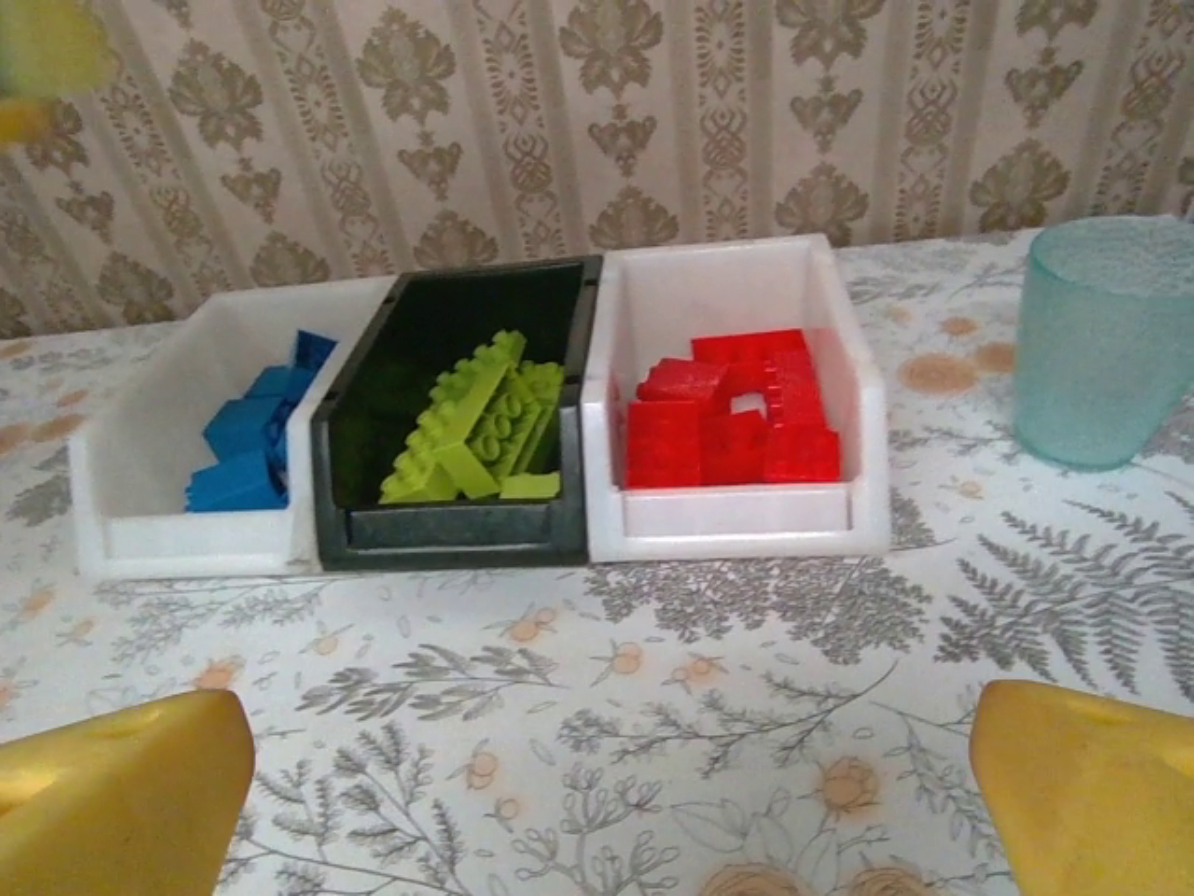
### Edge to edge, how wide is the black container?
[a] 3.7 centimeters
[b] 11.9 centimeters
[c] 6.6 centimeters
[b] 11.9 centimeters

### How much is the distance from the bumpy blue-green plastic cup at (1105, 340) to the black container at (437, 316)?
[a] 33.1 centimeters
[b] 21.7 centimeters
[a] 33.1 centimeters

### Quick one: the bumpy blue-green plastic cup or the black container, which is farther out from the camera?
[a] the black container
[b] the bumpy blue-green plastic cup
[a] the black container

